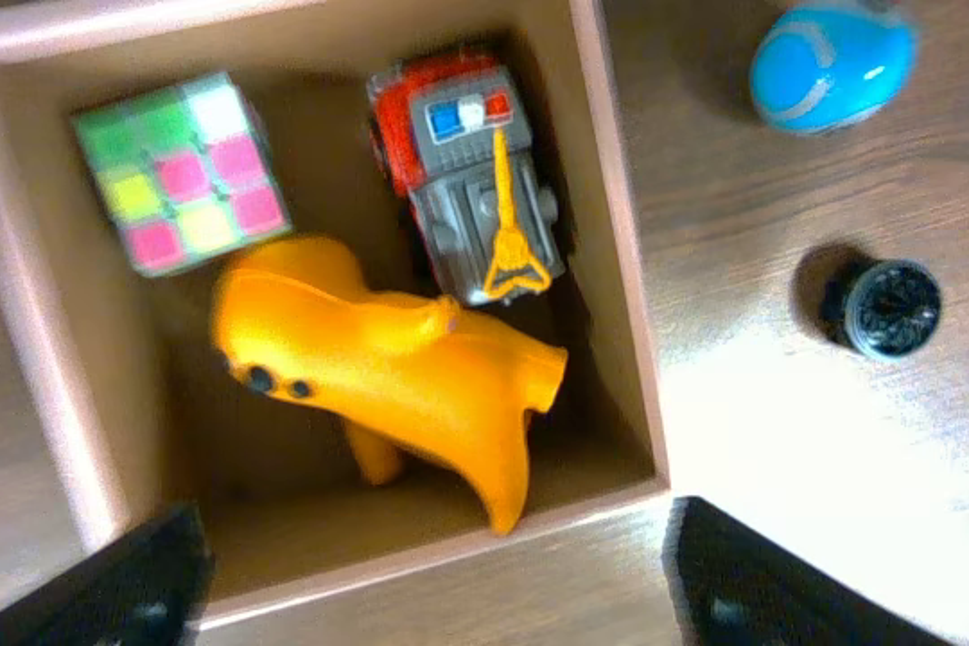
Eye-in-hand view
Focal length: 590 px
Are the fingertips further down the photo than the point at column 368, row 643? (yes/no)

No.

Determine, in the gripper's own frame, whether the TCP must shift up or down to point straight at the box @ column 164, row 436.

Down.

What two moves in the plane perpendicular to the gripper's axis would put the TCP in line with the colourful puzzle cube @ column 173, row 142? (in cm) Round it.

Left: 10 centimetres and up: 4 centimetres.

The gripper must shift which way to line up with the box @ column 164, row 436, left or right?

Left.

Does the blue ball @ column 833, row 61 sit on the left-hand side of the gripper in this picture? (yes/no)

No.

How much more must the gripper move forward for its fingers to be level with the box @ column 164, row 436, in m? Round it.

0.12 metres.

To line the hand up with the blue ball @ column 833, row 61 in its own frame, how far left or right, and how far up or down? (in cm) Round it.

Right: 17 centimetres and up: 6 centimetres.

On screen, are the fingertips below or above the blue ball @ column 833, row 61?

Below.

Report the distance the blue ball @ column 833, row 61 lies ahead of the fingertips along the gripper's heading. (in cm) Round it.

20 centimetres.

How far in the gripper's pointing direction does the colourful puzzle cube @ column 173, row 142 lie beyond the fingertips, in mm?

149 millimetres.

